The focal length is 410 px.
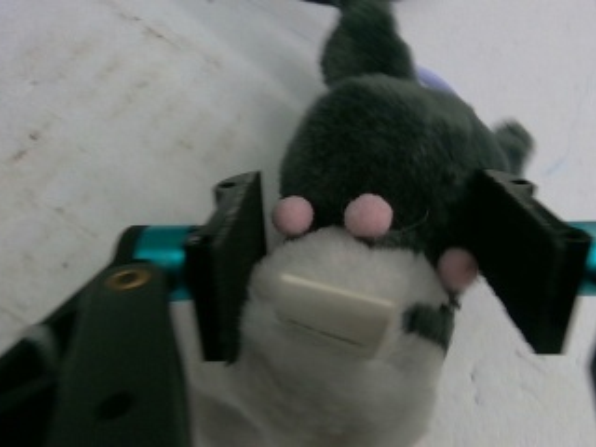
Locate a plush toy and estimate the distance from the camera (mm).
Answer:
[380,159], 87 mm

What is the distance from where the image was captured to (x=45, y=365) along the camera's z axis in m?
0.062

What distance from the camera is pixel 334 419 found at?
7.8cm

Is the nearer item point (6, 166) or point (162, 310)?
point (162, 310)

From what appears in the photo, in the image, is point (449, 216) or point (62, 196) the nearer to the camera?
point (449, 216)

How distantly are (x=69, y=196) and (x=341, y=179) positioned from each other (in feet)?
0.268

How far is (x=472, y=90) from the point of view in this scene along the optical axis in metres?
0.175

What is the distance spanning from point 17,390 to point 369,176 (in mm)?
69

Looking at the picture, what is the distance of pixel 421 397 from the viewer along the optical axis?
80 millimetres

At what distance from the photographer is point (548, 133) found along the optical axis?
0.577 feet

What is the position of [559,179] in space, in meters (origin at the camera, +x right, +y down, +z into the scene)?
(0.115, -0.019, 0.167)

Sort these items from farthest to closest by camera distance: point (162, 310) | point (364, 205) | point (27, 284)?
point (27, 284) > point (364, 205) > point (162, 310)

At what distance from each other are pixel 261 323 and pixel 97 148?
3.26 inches

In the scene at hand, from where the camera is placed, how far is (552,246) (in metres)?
0.070

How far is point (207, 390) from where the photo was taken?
0.324 ft

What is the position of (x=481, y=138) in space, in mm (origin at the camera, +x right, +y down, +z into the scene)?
(44, -20, 93)

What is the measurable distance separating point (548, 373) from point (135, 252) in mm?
138

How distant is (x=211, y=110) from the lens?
0.464 feet
